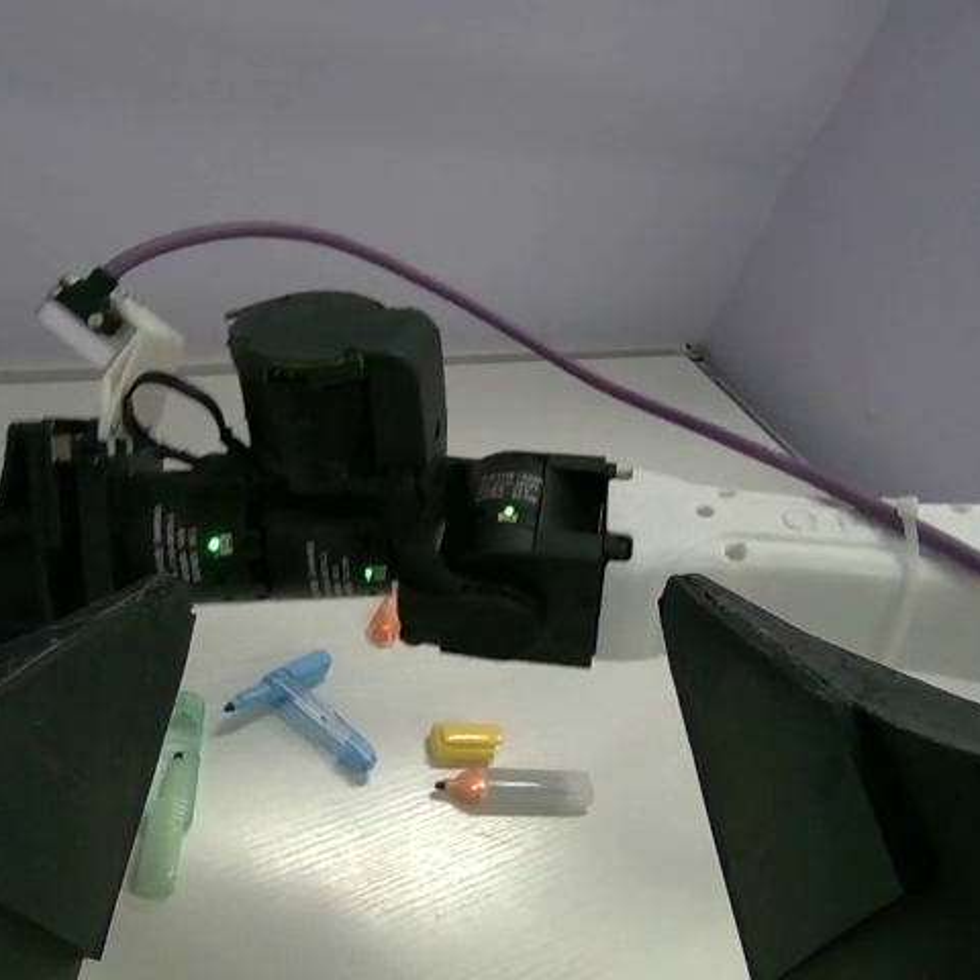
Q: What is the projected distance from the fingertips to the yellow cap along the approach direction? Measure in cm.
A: 11.6
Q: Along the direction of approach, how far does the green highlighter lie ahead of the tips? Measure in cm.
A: 6.1
